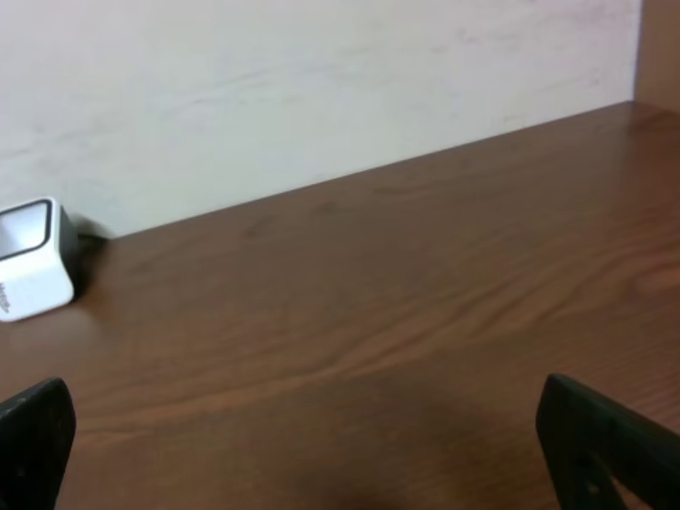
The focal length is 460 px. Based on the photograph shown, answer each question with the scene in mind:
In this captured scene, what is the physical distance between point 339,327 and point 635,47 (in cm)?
58.5

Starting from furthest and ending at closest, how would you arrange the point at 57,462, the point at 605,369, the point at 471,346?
the point at 471,346, the point at 605,369, the point at 57,462

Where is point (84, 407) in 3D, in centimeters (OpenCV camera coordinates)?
(-19.4, 11.6, 33.2)

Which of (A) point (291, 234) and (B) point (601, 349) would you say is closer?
(B) point (601, 349)

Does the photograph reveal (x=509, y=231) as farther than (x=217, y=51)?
No

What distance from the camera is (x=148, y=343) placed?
15.10 inches

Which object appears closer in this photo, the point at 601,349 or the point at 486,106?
the point at 601,349

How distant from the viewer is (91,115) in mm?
508

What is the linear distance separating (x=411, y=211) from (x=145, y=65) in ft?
1.116

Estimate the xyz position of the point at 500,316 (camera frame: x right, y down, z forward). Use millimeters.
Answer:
(116, 45, 345)

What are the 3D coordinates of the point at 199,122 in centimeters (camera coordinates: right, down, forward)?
(-17.1, -16.0, 54.2)

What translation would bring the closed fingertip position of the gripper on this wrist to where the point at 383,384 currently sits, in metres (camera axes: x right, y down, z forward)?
(0.036, 0.051, 0.211)

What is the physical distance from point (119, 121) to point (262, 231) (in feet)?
0.705

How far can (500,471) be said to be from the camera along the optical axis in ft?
0.805

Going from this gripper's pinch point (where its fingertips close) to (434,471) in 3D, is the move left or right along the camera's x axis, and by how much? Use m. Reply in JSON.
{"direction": "right", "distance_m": 0.058}

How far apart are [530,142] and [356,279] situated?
343 mm

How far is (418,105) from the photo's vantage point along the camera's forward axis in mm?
604

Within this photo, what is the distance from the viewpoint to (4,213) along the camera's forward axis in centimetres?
48.1

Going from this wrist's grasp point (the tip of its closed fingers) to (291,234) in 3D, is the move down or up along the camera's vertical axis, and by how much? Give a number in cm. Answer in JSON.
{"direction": "up", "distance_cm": 5.7}

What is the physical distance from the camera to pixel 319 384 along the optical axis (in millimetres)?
315

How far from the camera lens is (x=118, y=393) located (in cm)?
33.9

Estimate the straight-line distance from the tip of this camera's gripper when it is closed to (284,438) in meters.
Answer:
0.206

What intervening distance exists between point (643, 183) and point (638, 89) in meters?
0.265

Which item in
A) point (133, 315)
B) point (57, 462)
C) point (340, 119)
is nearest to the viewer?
point (57, 462)

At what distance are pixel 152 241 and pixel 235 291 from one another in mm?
194

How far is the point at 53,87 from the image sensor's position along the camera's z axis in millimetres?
485

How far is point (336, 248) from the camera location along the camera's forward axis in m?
0.464
